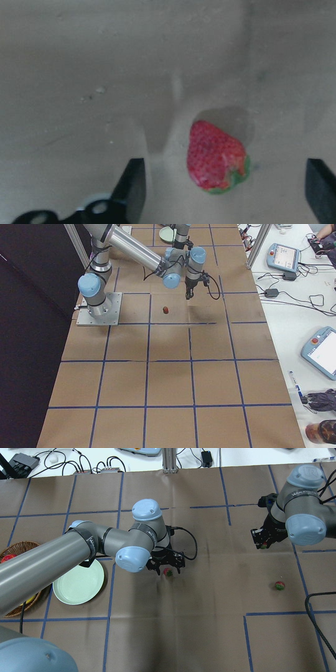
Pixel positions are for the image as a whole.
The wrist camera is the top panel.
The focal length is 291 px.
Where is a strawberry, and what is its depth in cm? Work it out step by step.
Position in the image: (214, 163)
Edges: (188, 144), (244, 179)
Size in the image = √((244 - 188)² + (179 - 144)²) = 66 px
Actual size ≈ 3.7 cm
Distance from the camera = focal length × actual size / size in the image = 291 × 3.7 / 66 = 16.3 cm
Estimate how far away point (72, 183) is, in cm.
16.9
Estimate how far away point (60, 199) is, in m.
0.172
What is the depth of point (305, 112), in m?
0.172
